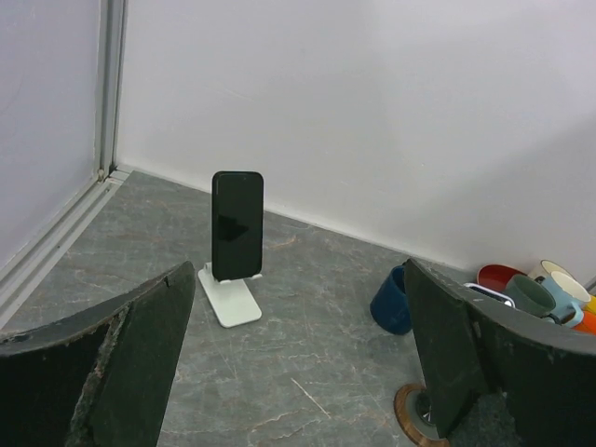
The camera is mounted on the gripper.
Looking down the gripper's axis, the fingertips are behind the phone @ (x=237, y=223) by 9.5 in.
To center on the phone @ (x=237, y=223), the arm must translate left.
